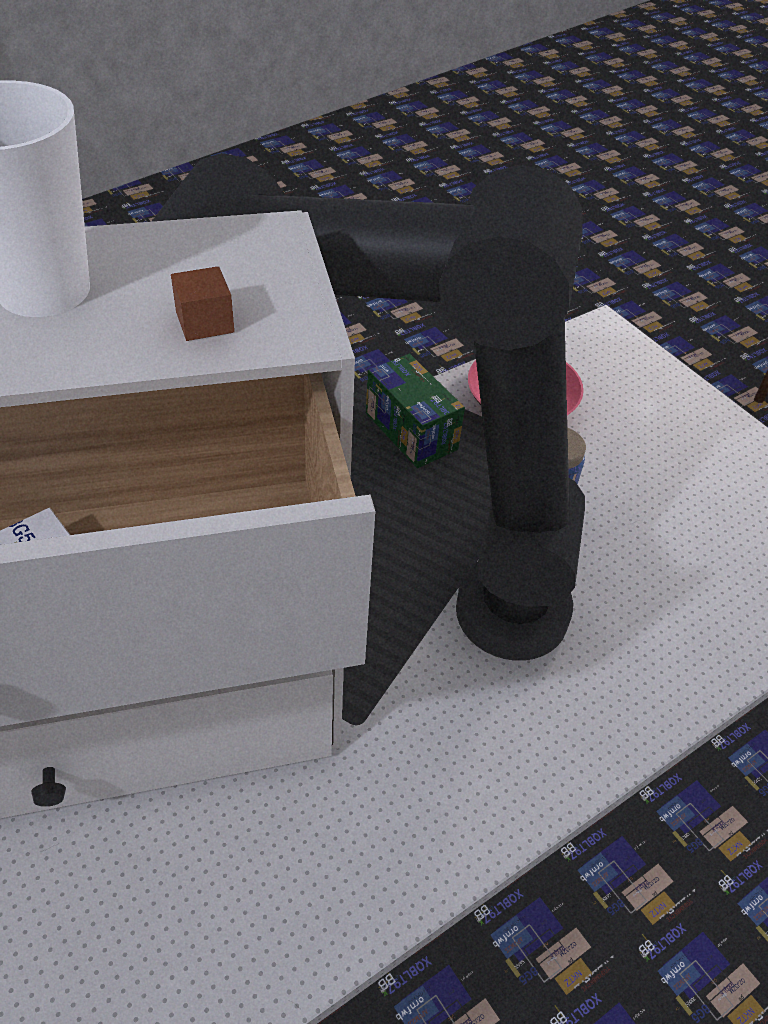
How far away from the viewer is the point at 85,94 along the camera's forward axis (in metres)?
3.01

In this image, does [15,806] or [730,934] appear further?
[730,934]

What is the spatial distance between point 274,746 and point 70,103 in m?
0.57

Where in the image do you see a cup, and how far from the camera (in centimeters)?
[40,203], 49.2 centimeters

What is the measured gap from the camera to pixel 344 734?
919 mm

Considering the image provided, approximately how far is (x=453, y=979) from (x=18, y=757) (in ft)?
3.75

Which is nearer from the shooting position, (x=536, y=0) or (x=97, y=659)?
(x=97, y=659)

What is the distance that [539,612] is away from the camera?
0.97 meters

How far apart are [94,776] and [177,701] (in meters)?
0.13

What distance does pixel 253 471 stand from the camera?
669 mm

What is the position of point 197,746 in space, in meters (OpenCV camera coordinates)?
(-0.167, 0.210, 0.818)

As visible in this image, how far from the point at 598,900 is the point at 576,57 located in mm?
3840

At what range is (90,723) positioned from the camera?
74.9 cm

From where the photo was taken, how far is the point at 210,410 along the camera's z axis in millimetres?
616

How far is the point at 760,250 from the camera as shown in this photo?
3243mm

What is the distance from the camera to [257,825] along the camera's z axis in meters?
0.85

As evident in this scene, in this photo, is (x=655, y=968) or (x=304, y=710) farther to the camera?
(x=655, y=968)

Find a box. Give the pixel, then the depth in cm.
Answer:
[414, 410], 112.7 cm

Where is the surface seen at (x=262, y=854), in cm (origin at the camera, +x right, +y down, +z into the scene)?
(-11.1, 31.3, 83.6)
